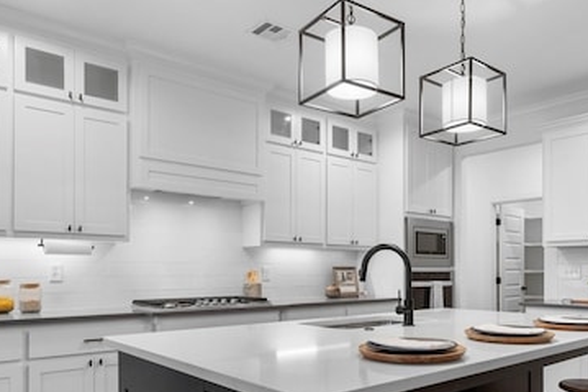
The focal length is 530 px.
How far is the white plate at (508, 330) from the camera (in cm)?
193.8
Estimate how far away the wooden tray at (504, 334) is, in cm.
188.6
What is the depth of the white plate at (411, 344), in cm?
155.5
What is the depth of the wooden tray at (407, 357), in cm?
152.1
